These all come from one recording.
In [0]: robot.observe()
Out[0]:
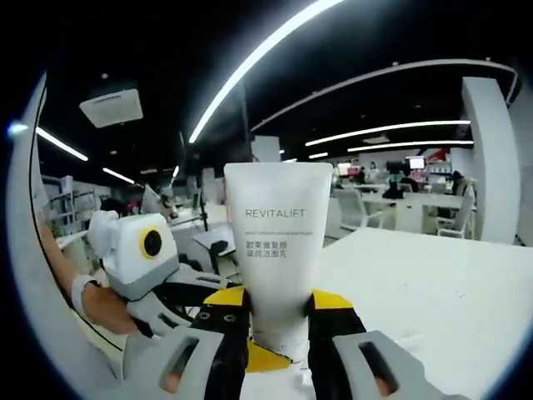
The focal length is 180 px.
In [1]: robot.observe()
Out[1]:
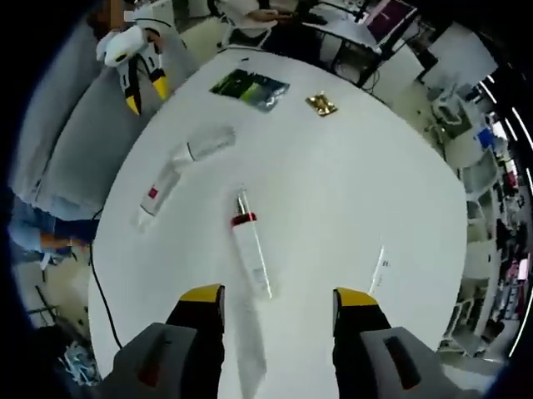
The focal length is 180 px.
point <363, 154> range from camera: 0.4 meters
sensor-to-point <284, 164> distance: 0.3 meters
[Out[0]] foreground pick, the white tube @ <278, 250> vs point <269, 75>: the white tube @ <278, 250>
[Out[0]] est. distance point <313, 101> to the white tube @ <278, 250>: 3.8 meters
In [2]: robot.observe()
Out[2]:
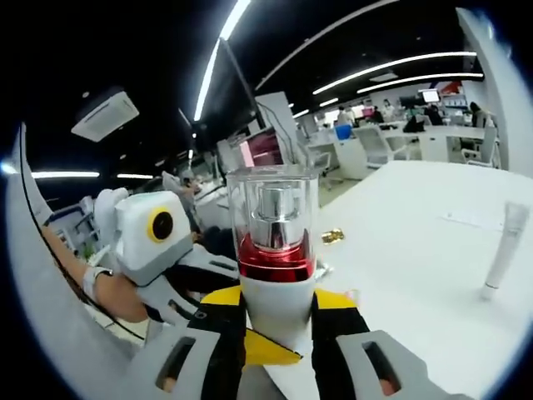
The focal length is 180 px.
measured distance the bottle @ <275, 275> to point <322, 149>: 3.4 meters
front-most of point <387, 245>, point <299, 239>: point <299, 239>
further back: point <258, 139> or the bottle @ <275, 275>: point <258, 139>
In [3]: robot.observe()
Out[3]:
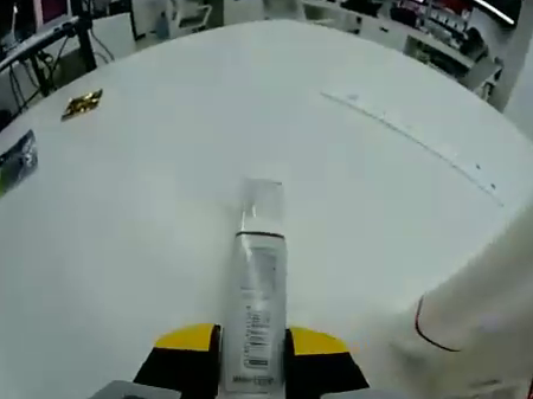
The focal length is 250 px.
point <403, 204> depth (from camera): 0.2 meters
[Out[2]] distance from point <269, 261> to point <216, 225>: 1.8 meters
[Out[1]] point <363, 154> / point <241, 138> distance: 0.3 meters
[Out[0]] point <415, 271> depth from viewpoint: 0.5 meters
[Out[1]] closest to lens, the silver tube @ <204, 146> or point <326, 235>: the silver tube @ <204, 146>
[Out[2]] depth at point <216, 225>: 1.8 meters
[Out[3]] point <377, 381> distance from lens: 0.1 meters
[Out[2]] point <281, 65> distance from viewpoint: 2.7 meters
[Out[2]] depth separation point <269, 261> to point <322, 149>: 3.1 meters
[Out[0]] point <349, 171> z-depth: 5.3 meters
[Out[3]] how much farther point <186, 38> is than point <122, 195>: 0.3 meters
